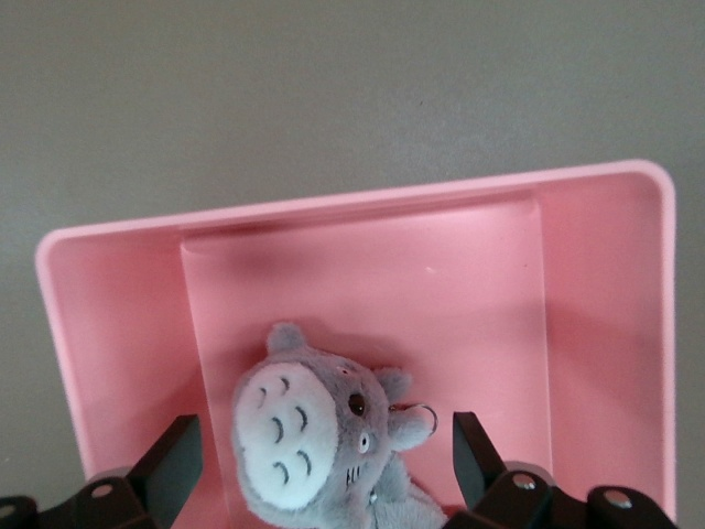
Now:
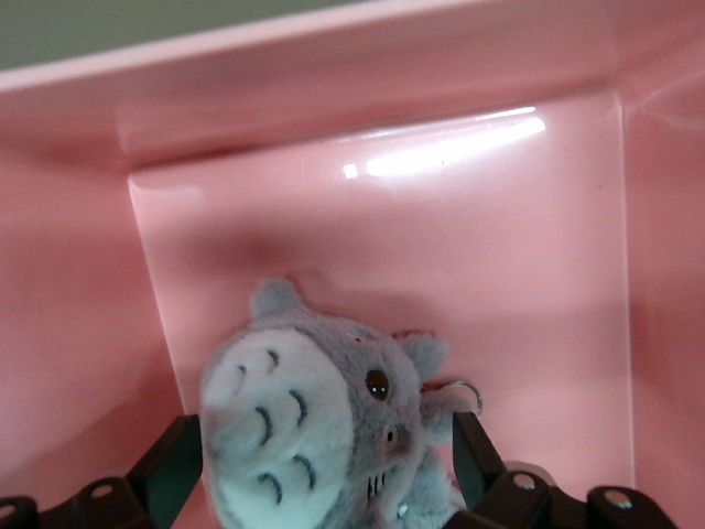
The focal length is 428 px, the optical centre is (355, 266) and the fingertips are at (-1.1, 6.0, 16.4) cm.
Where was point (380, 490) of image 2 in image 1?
[356, 479]
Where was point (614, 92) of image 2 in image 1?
[535, 200]
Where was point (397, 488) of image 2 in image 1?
[368, 479]
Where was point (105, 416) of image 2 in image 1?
[158, 408]
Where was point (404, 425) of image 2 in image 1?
[375, 435]
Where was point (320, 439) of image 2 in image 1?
[315, 441]
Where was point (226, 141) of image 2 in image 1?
[256, 222]
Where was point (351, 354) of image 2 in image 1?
[339, 382]
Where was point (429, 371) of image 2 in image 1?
[396, 396]
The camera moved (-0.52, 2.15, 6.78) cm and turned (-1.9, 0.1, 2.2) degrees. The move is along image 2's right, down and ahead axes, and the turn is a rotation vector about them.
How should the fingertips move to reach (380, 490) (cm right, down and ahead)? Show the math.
Same point in image 1: (356, 479)
Lens distortion: small
With the camera's turn undone = (356, 479) rotated by (1.9, -0.1, -2.2) degrees = (363, 461)
Disparity in y = 461 - 490 = -29 px
Pixels from centre = 461 - 266 = 195 px
Depth = (focal length * move down - pixels from centre * move ahead) / disparity = (428 * 2.15 - 195 * 6.78) / (-29) = (920.2 - 1322.1) / (-29) = -401.9 / (-29) = 13.9 cm
Right of the camera = (x - centre x) * depth / focal length = (380 - 355) * 13.9 / 428 = 0.8 cm
Down from the camera = (y - centre y) * depth / focal length = (490 - 266) * 13.9 / 428 = 7.3 cm
From the fingertips = (right, down, depth) - fingertips = (0.8, 7.3, 13.9) - (-1.1, 6.0, 16.4) = (1.9, 1.3, -2.5) cm
Is that point where the fingertips would close? maybe
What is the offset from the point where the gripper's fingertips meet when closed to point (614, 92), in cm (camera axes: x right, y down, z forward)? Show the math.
Same point in image 1: (535, 200)
Lens distortion: small
With the camera's turn undone = (535, 200) rotated by (1.9, -0.1, -2.2) degrees = (532, 179)
Disparity in y = 179 - 92 = 87 px
Pixels from centre = 179 - 266 = -87 px
Depth = (focal length * move down - pixels from centre * move ahead) / disparity = (428 * 2.15 - (-87) * 6.78) / 87 = (920.2 - (-589.86)) / 87 = 1510.06 / 87 = 17.4 cm
Right of the camera ~ 10.7 cm
Down from the camera ~ -7.2 cm
From the fingertips = (right, down, depth) - fingertips = (10.7, -7.2, 17.4) - (-1.1, 6.0, 16.4) = (11.8, -13.2, 1.0) cm
Is that point where the fingertips would close? no
